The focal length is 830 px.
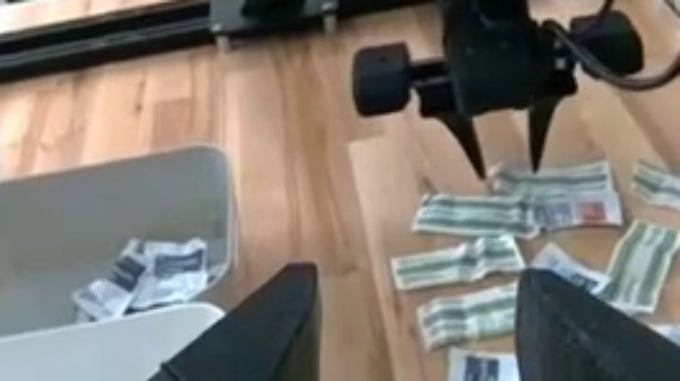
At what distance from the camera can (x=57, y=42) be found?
84.8cm

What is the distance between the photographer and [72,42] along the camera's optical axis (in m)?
0.84

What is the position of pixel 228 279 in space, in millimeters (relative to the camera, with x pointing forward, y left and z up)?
(465, 62, -50)

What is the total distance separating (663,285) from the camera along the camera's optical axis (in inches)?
19.71

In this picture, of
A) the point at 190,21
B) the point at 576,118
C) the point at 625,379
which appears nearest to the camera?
the point at 625,379

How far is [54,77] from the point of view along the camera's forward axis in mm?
815

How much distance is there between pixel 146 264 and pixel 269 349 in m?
0.50

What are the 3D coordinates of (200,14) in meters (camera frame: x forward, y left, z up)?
(0.845, 0.142, 0.180)

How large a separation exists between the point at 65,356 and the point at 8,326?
0.429 ft

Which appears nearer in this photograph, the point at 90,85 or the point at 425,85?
the point at 425,85

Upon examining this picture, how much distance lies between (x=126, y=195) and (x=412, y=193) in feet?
0.66

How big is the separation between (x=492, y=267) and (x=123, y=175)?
0.823ft

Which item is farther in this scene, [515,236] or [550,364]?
[515,236]

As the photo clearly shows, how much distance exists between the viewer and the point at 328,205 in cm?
61.0

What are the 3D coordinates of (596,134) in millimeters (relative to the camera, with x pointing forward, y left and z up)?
(623, -195, 43)

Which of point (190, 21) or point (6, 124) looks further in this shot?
point (190, 21)

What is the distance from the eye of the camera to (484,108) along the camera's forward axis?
493mm

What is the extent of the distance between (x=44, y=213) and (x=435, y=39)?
37.9 cm

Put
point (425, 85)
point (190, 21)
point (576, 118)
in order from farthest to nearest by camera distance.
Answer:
point (190, 21)
point (576, 118)
point (425, 85)

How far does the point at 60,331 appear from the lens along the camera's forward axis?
43.9cm

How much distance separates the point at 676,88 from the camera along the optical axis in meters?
0.65

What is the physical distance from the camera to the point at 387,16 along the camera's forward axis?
0.80m

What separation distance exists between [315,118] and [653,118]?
0.27 m
